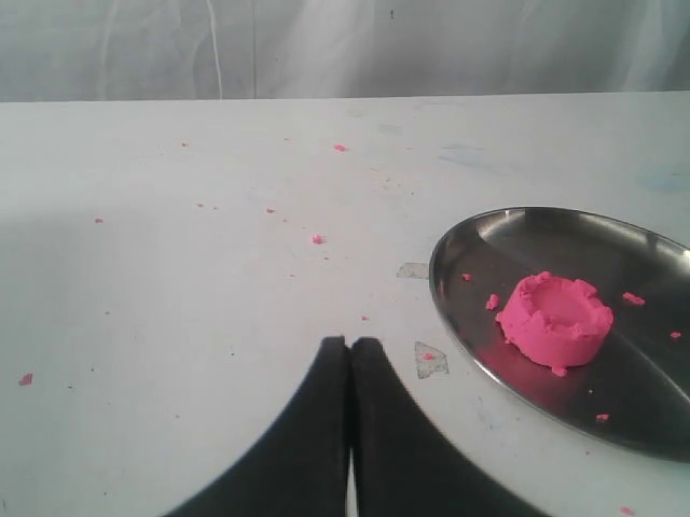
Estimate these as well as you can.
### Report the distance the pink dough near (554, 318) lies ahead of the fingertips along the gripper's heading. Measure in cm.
About 20.6 centimetres along the axis.

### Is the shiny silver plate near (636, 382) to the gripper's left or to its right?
Right, no doubt.

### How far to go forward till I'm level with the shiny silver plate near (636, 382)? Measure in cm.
Around 18.8 centimetres to go.

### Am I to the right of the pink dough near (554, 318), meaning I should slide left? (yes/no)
no

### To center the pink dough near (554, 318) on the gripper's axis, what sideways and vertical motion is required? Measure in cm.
Go 13.5 centimetres to the right and 10.1 centimetres down.

